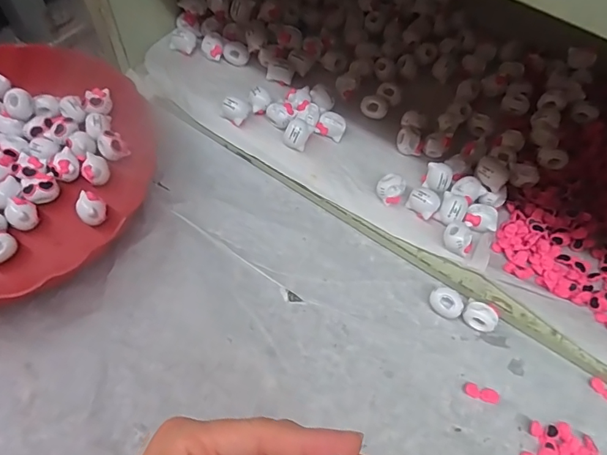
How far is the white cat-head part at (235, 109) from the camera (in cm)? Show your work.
Opposite edges: (223, 101), (246, 118)
Real span: about 2.7 cm
Span in the image = sqrt((246 - 223)^2 + (118 - 101)^2) = 29 px
Focal length: about 450 px
Depth = focal length * real span / span in the image = 450 * 2.7 / 29 = 41.9 cm
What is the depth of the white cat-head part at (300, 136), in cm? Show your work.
Opposite edges: (304, 120), (290, 148)
Real span: about 2.8 cm
Span in the image = sqrt((304 - 290)^2 + (148 - 120)^2) = 31 px
Depth = focal length * real span / span in the image = 450 * 2.8 / 31 = 40.6 cm
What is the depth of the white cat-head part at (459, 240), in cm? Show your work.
Opposite edges: (458, 220), (458, 255)
Real span: about 2.7 cm
Span in the image = 255 - 220 = 35 px
Depth = focal length * real span / span in the image = 450 * 2.7 / 35 = 34.7 cm
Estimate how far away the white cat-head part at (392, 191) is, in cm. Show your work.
Opposite edges: (391, 173), (391, 205)
Real span: about 2.7 cm
Span in the image = 205 - 173 = 32 px
Depth = focal length * real span / span in the image = 450 * 2.7 / 32 = 38.0 cm
